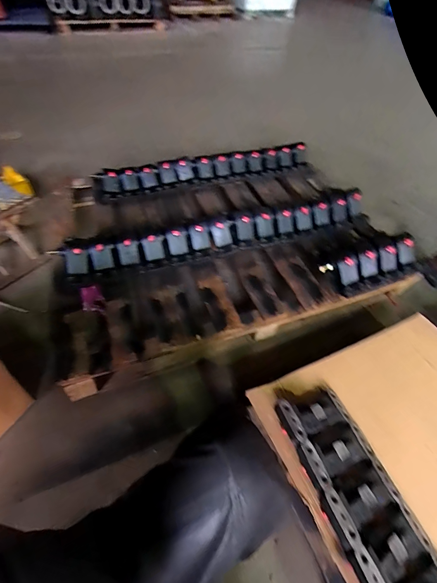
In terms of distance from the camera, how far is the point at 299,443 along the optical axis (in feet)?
1.920

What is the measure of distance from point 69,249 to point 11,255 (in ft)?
1.390

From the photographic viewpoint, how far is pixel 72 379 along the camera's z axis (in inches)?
30.91

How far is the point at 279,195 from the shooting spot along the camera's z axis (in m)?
1.444

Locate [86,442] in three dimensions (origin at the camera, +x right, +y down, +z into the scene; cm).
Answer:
(-35.4, 40.5, 83.3)

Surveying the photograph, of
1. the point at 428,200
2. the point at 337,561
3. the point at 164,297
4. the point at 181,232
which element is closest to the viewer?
the point at 337,561

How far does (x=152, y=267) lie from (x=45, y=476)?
2.122 feet

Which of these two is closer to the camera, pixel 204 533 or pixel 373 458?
pixel 204 533

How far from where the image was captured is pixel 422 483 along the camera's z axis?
2.309 ft

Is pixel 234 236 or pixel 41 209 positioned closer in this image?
pixel 234 236

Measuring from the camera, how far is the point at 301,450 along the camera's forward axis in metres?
0.581

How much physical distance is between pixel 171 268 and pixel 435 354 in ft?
2.729

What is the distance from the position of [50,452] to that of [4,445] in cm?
10.9

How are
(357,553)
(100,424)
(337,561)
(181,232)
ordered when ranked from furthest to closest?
(181,232) → (100,424) → (337,561) → (357,553)

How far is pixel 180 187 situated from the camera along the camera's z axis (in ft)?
4.635

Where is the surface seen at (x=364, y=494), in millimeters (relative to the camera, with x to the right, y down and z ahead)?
(271, 376, 574)

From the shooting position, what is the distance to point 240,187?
145.1cm

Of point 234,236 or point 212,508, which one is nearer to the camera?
point 212,508

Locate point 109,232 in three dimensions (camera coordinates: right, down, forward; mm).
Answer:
(-454, -245, 1291)

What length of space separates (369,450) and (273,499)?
0.438 metres

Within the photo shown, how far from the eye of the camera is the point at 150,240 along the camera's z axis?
1068mm

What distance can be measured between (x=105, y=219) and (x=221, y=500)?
135.4 cm

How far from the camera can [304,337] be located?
105.0 centimetres
